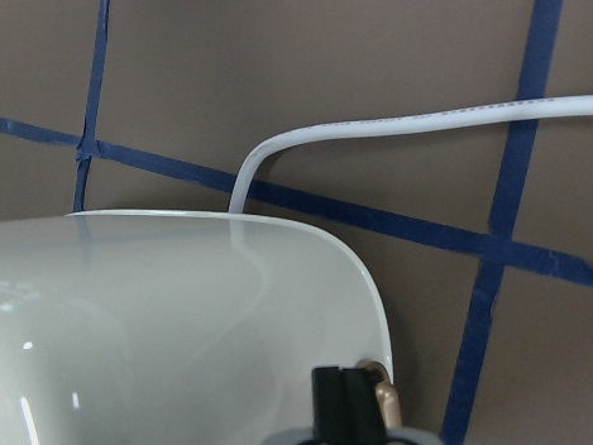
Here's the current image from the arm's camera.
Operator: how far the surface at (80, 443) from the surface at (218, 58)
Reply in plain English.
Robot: The surface at (218, 58) lies at a distance from the surface at (80, 443) of about 20.9 cm.
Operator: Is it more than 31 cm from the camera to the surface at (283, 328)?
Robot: no
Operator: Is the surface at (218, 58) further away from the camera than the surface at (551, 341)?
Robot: yes
